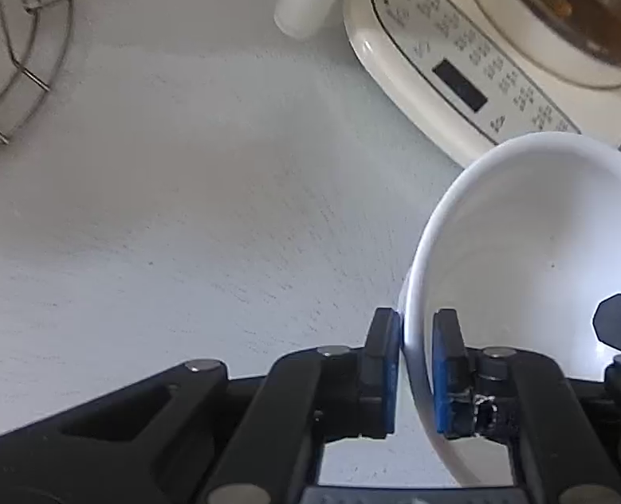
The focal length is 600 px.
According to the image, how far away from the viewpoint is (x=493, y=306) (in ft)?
0.628

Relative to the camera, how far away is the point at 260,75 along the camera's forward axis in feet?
0.966

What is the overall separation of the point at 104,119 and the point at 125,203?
4.3 centimetres

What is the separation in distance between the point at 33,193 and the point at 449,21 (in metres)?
0.225

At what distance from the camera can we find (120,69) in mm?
275

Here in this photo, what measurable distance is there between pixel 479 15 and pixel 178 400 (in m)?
0.286

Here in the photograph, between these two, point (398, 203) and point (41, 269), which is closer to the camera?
point (41, 269)

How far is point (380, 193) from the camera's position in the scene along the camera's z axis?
29.4cm

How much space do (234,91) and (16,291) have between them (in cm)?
14.2

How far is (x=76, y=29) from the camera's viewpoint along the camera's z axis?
0.273m

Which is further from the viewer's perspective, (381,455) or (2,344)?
(381,455)

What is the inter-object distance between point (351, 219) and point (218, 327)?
0.271 ft

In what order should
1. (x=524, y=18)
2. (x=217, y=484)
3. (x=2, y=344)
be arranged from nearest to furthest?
1. (x=217, y=484)
2. (x=2, y=344)
3. (x=524, y=18)

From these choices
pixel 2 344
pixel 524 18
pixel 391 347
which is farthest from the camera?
pixel 524 18

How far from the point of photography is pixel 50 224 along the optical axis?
24.7cm

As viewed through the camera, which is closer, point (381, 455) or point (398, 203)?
point (381, 455)

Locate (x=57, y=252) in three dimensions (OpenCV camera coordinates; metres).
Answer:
(-0.110, 0.003, 0.244)

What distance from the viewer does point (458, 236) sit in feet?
0.569

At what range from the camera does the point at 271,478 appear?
69mm

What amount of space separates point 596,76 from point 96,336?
11.32 inches

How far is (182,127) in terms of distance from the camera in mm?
276

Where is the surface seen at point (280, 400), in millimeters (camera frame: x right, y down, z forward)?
(-5, 23, 90)

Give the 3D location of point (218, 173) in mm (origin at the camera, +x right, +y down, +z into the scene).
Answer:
(-43, -35, 274)
